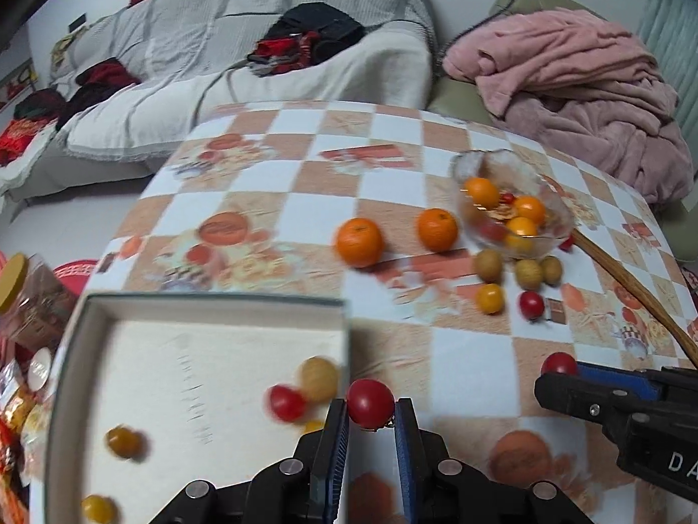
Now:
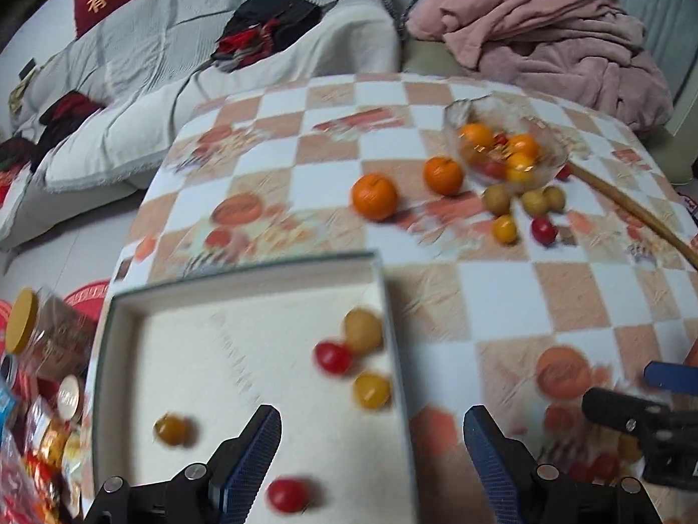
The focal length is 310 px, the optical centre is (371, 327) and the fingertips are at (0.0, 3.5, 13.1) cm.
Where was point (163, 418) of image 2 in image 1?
[116, 428]
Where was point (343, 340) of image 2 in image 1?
[299, 387]
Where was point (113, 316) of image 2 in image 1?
[87, 313]
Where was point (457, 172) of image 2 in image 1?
[451, 229]
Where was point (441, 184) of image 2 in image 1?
[432, 239]
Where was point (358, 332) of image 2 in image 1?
[314, 381]
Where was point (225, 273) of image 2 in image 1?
[195, 295]
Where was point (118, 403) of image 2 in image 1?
[78, 401]
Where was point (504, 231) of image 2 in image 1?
[489, 300]
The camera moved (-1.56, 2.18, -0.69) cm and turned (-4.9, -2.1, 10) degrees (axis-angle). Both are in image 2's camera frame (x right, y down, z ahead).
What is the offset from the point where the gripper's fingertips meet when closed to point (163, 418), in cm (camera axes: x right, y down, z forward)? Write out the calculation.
Same point in image 1: (116, 428)
Lens distortion: too large to triangulate
Estimated depth ≈ 15.6 cm
Right of the camera ≈ -13.1 cm
Down from the camera ≈ 5.7 cm
Offset = (right, down, depth) - fingertips = (-13.1, 5.7, 15.6) - (0.0, 3.5, 13.1) = (-13.1, 2.2, 2.5) cm
Between the fingers? no
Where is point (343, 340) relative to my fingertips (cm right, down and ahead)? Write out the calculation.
Same point in image 1: (299, 387)
Lens distortion: too large to triangulate
Estimated depth ≈ 18.6 cm
Right of the camera = (x - centre x) · depth / focal length = (343 - 371) · 18.6 / 310 = -1.7 cm
Down from the camera = (y - centre y) · depth / focal length = (340 - 327) · 18.6 / 310 = 0.8 cm
Offset = (right, down, depth) - fingertips = (-1.7, 0.8, 18.6) - (0.0, 3.5, 13.1) = (-1.7, -2.7, 5.5) cm
Between the fingers? no
